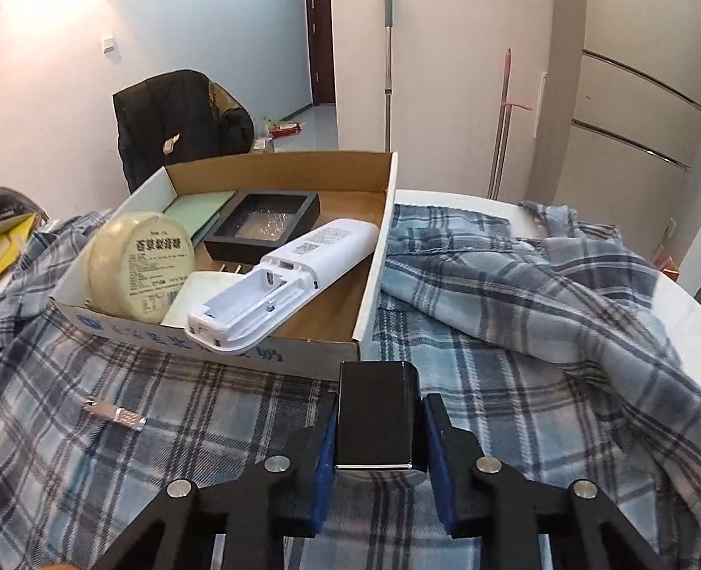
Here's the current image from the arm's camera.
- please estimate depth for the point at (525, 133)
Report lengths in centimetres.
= 120.2
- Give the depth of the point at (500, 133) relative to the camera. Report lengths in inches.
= 42.3
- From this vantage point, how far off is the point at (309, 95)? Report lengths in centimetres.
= 369.7
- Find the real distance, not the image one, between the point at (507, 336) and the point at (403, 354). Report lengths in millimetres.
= 57
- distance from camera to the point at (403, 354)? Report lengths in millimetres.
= 170
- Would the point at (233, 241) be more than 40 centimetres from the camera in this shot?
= No
